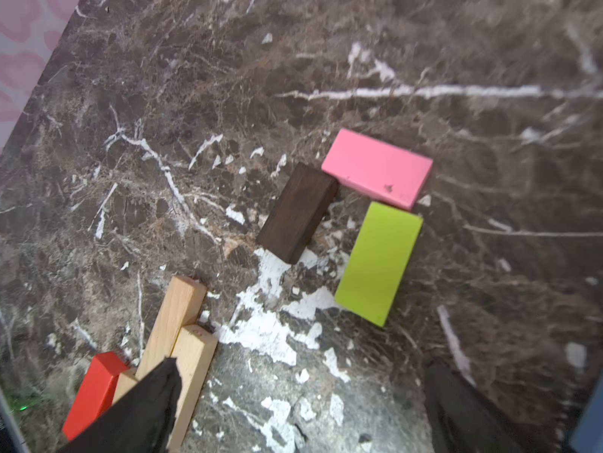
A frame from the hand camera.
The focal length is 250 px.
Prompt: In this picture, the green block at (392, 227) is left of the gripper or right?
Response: right

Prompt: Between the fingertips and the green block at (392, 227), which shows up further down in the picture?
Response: the fingertips

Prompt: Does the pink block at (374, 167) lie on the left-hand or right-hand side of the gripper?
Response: right

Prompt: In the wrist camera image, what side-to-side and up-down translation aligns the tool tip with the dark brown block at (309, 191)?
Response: right 5 millimeters and up 33 millimeters

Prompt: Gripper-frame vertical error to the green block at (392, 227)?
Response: up 23 millimeters

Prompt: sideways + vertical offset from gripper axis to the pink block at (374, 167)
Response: right 44 millimeters and up 49 millimeters

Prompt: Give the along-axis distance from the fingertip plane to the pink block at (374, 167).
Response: 91 millimeters

